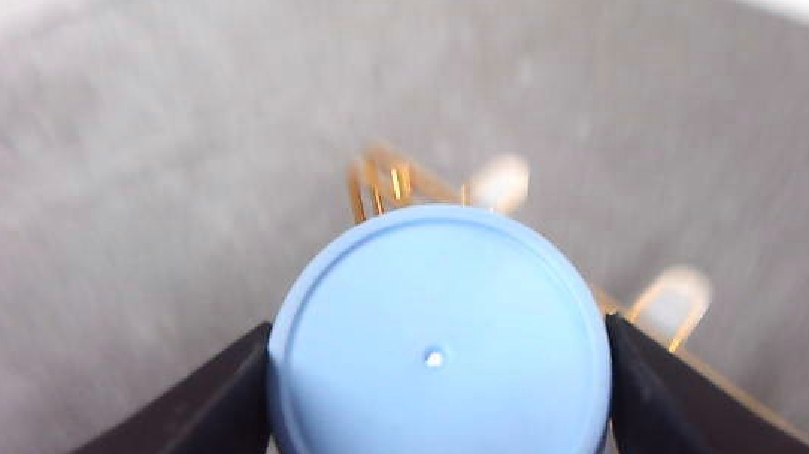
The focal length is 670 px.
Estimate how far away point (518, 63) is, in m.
0.553
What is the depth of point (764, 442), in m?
0.080
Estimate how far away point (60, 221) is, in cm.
48.3
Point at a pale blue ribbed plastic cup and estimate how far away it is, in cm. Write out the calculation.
Location: (441, 363)
Opposite edges: (269, 373), (609, 373)
Span in the image = 609 − 269 = 340 px
True span ≈ 5.4 cm
Distance = focal length × true span ÷ span in the image = 670 × 5.4 ÷ 340 = 10.6 cm
